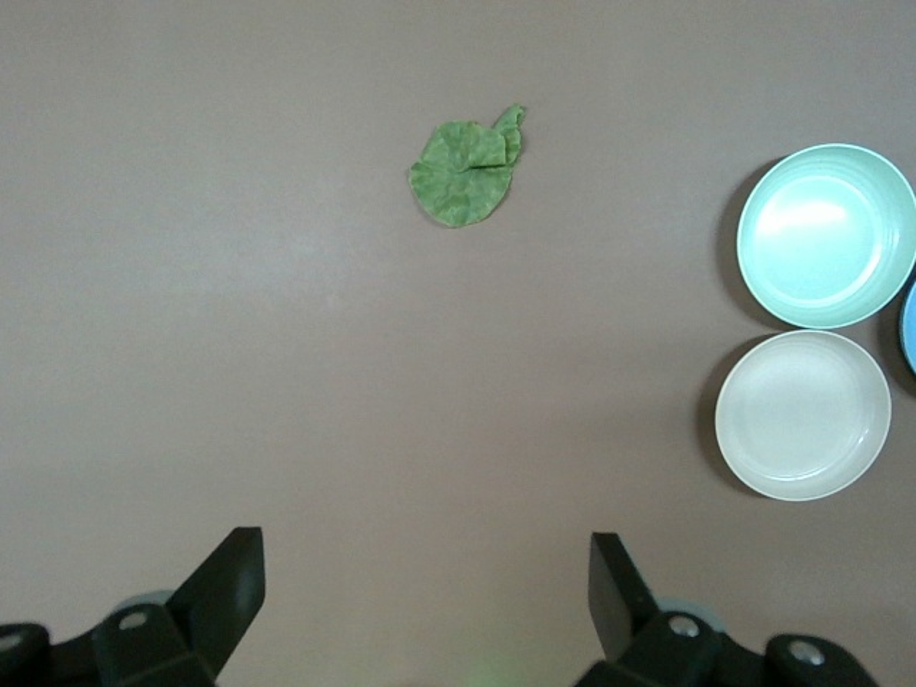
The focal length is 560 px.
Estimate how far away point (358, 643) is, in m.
0.684
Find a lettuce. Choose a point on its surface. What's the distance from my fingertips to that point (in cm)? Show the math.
Where the fingertips would meet: at (427, 559), depth ≈ 16.4 cm
Lettuce: at (468, 171), depth ≈ 61.4 cm
Forward = object depth - fingertip depth = 61.4 - 16.4 = 45.0 cm
Right of the fingertips ≈ 1.7 cm
Down from the fingertips ≈ -26.0 cm
Distance = √(forward² + right² + down²) = √(45.0² + 1.7² + (-26.0)²) = 52.0 cm
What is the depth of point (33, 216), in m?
0.629
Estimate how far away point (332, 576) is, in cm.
67.5
